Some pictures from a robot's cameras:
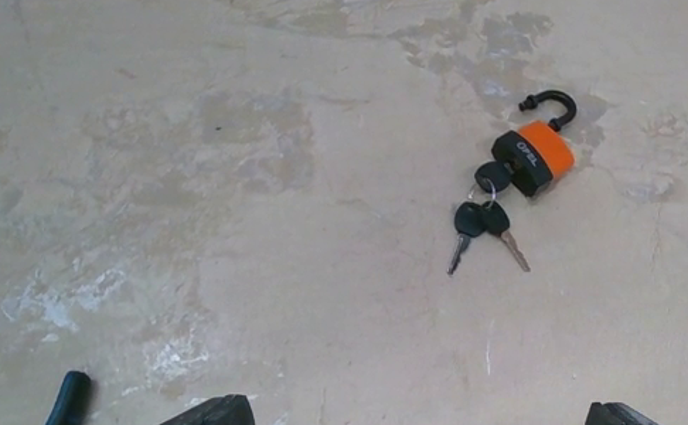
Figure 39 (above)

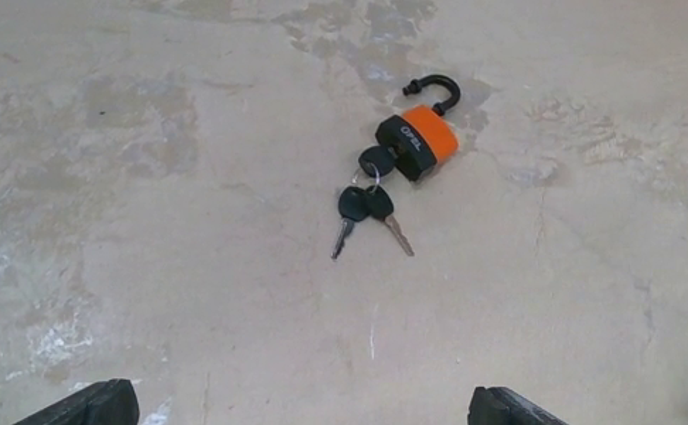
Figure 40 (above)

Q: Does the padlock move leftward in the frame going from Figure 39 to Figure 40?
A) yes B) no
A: A
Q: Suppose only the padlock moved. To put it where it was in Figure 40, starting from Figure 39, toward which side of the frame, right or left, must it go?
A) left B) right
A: A
